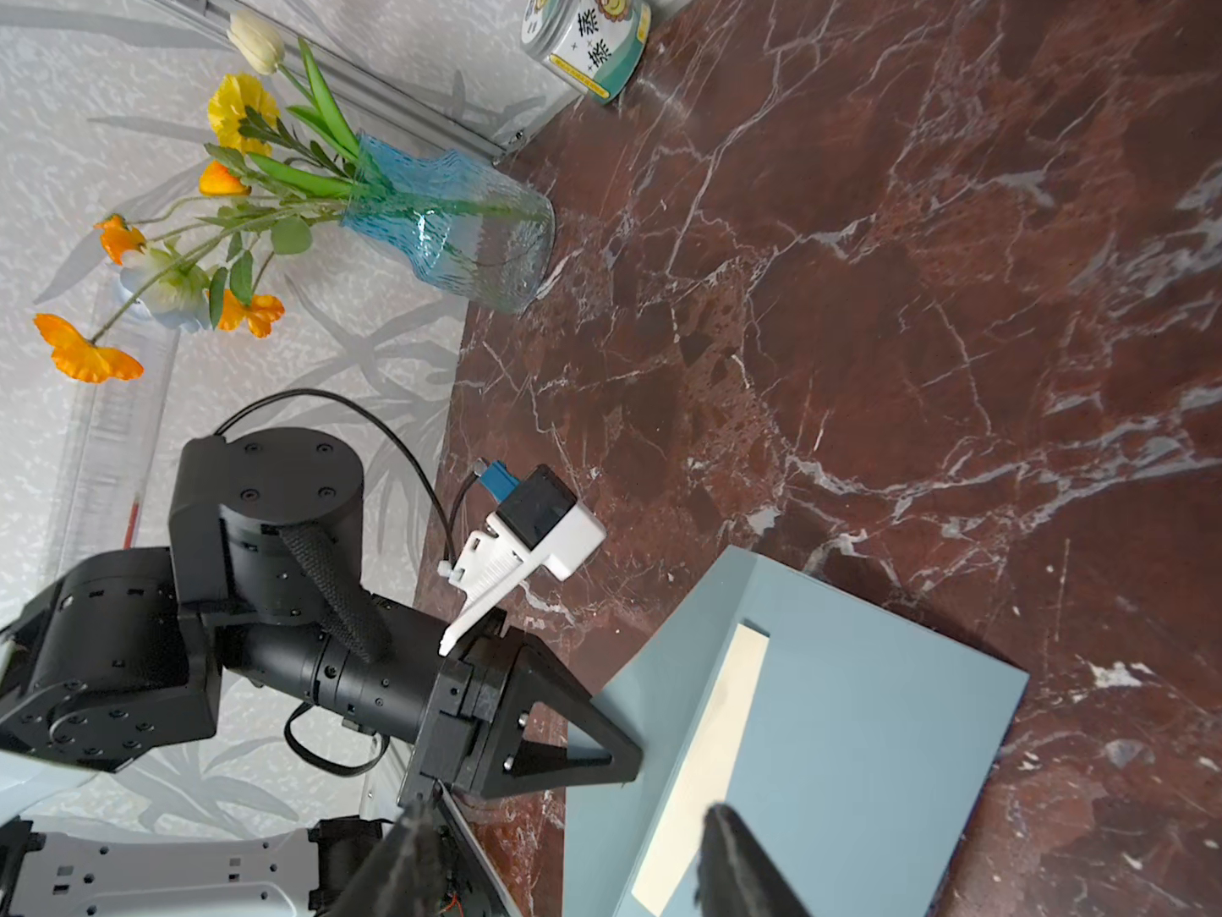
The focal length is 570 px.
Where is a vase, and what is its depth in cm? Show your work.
Pixel: (466, 220)
Opposite edges: (357, 181), (547, 262)
Apparent size = √((547 - 357)² + (262 - 181)²) = 207 px
True size ≈ 19.4 cm
Distance from the camera = focal length × true size / apparent size = 570 × 19.4 / 207 = 53.4 cm
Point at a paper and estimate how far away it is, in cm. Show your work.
Pixel: (714, 749)
Opposite edges: (649, 911), (762, 634)
Apparent size = √((762 - 649)² + (911 - 634)²) = 299 px
True size ≈ 13.6 cm
Distance from the camera = focal length × true size / apparent size = 570 × 13.6 / 299 = 25.9 cm
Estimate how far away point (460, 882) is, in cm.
53.8
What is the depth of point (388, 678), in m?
0.26
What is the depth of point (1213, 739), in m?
0.18
